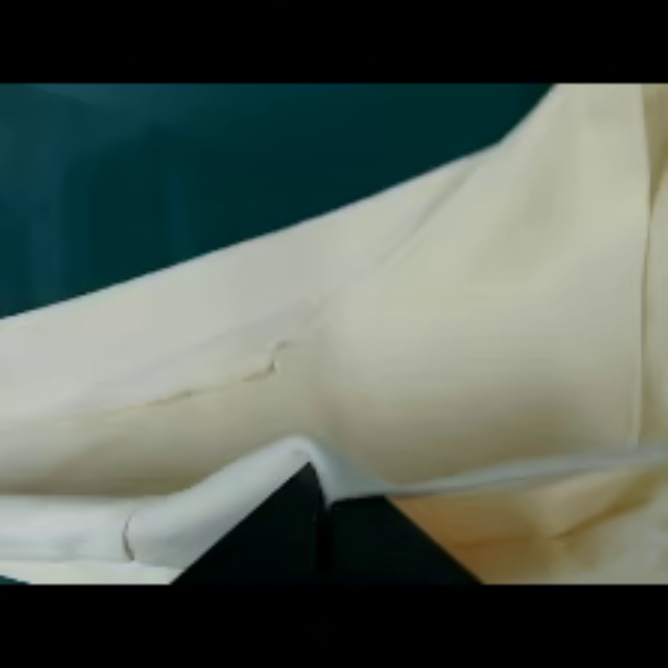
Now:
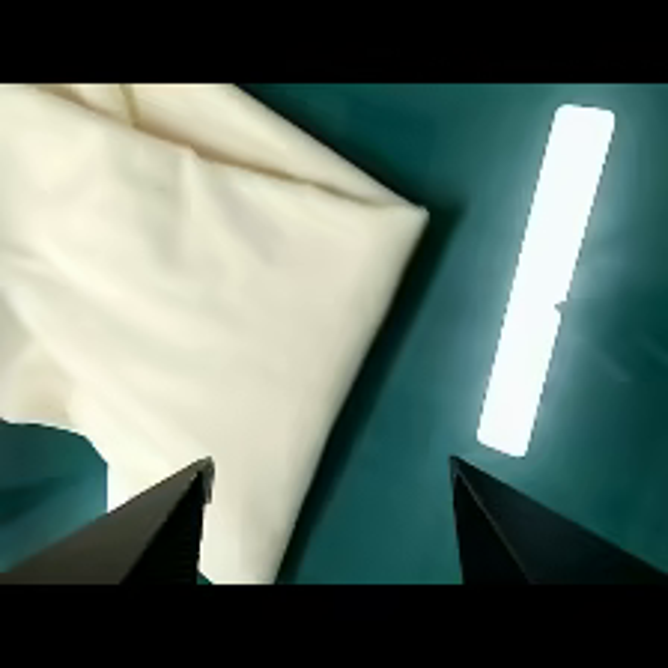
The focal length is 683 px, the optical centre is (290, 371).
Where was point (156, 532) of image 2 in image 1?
on the gripper
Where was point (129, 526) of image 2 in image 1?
on the gripper
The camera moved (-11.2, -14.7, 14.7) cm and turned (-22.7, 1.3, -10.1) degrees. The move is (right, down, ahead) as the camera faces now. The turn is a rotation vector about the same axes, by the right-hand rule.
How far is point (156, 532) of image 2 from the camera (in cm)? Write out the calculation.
In image 1: it moves with the camera, so can't triangulate
Estimated depth ≈ 13.1 cm
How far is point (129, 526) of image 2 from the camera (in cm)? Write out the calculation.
In image 1: it moves with the camera, so can't triangulate
Estimated depth ≈ 12.8 cm
